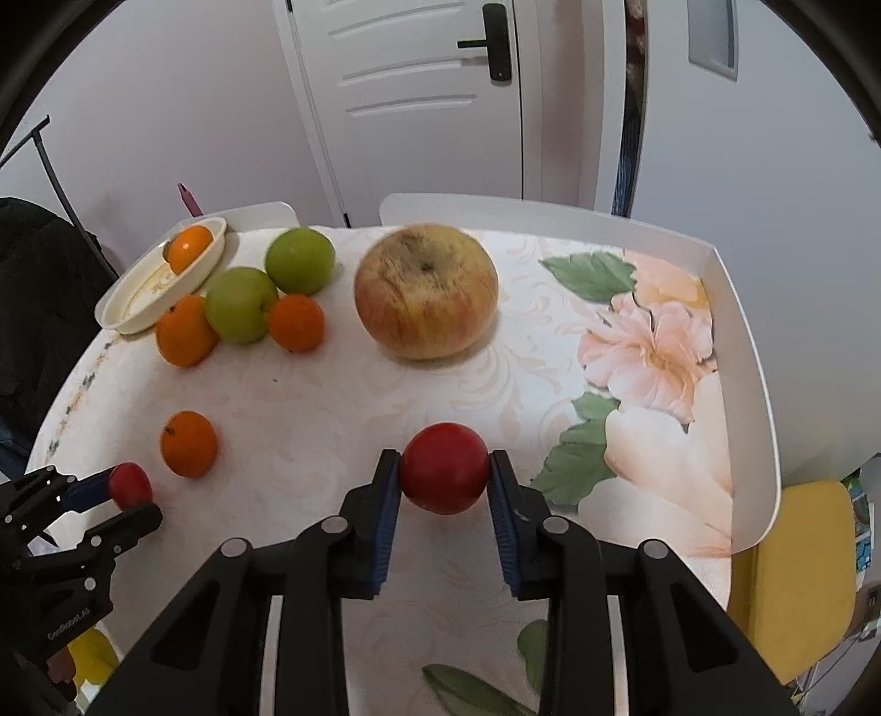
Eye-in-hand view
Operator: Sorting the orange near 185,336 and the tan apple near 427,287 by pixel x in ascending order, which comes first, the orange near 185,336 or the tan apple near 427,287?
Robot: the orange
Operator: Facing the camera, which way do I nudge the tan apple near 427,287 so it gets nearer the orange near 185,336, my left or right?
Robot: right
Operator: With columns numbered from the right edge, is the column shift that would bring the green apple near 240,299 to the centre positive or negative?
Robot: negative
